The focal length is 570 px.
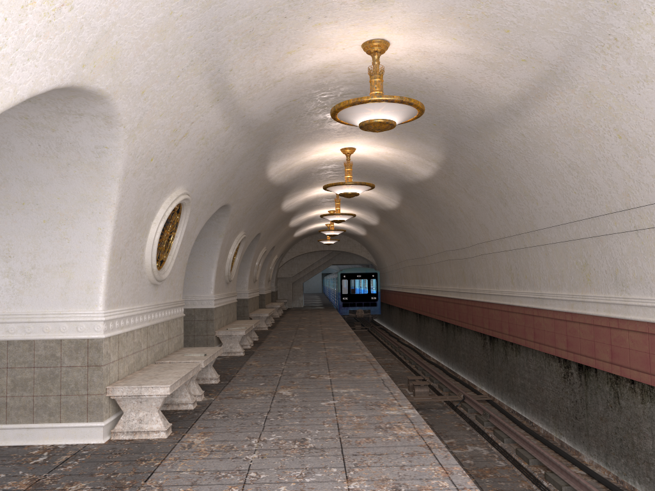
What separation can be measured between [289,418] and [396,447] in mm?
1528

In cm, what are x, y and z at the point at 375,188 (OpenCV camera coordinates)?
(126, -149, 1496)

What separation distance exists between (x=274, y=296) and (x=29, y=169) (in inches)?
966

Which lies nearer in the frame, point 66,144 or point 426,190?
point 66,144

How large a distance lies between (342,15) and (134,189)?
8.56 ft

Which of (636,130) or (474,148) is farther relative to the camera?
(474,148)

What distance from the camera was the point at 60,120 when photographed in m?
4.52

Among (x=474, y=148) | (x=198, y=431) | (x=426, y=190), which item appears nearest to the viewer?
(x=198, y=431)

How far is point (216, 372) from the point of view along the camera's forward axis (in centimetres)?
848

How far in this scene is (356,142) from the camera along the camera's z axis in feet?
34.3

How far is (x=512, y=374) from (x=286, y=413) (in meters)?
5.83

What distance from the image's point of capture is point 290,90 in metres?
6.96

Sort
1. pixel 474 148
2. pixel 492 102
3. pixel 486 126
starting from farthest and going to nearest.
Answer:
pixel 474 148
pixel 486 126
pixel 492 102

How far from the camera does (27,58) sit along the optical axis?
10.3 ft

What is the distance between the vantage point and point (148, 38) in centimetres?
405

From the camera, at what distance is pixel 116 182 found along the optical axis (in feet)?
16.8

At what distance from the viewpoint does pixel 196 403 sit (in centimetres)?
684

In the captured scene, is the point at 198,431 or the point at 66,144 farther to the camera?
the point at 198,431

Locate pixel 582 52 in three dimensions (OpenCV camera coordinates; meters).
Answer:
(2.28, -1.72, 5.07)

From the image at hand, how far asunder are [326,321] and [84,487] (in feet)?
54.6

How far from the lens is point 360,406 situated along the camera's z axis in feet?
21.8

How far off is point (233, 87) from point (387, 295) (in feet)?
72.8

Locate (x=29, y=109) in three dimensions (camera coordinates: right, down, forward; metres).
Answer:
(-2.28, -1.04, 4.33)
